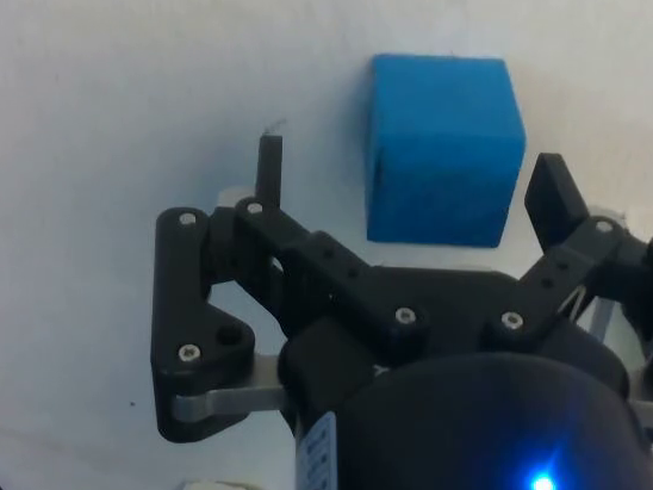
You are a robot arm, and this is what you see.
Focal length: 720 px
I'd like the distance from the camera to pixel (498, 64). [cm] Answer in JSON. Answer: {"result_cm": 26.6}
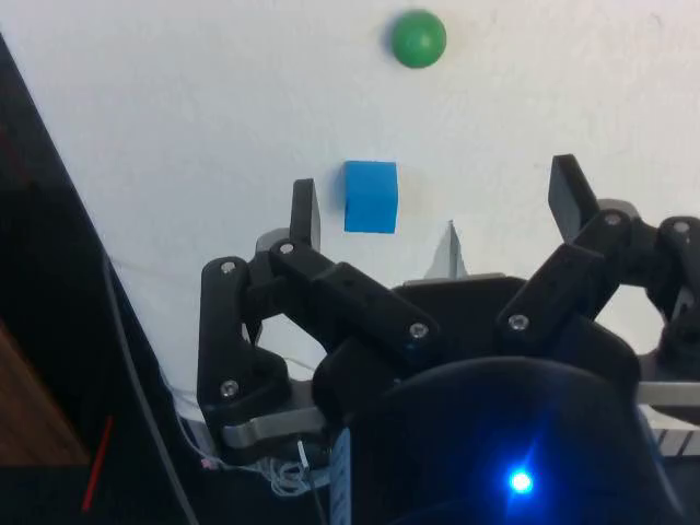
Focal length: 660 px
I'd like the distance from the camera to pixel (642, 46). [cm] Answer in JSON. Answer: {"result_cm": 55.5}
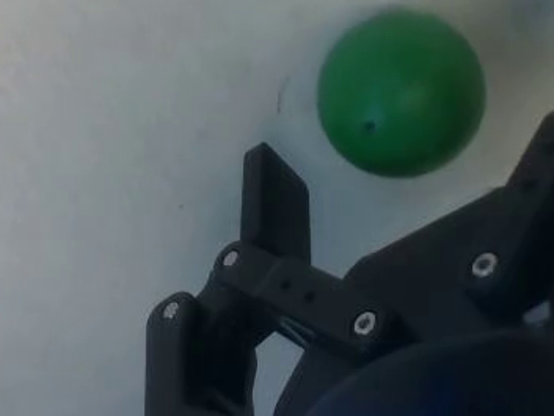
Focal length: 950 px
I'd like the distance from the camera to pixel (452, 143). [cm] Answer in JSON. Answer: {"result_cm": 24.1}
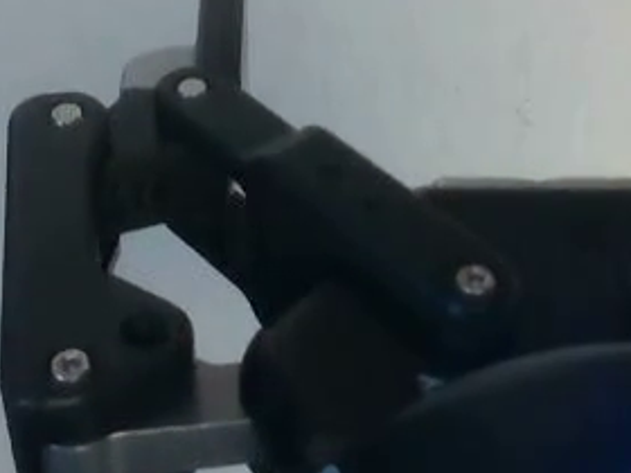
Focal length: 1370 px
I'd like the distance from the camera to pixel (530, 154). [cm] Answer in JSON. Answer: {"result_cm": 51.7}
